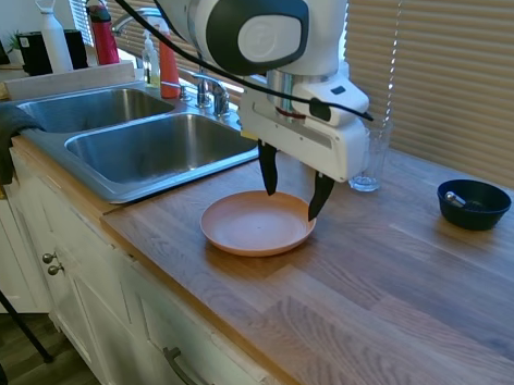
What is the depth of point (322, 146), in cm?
53.5
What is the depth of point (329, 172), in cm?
54.7
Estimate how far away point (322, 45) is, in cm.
47.0
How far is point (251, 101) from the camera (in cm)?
59.1
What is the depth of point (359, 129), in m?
0.51
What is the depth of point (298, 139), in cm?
55.9
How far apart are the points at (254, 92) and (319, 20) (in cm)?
15.6
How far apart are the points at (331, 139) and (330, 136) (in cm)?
0.4
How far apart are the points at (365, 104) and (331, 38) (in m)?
0.08
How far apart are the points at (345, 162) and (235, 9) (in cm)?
21.0
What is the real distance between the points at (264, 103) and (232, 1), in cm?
18.9
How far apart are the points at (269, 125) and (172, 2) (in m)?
0.19
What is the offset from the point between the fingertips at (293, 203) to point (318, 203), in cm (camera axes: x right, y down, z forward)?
3.5, 0.2, -5.5
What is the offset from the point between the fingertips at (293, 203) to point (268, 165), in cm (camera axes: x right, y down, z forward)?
-3.7, -5.6, -1.7
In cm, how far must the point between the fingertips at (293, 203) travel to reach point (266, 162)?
7.5
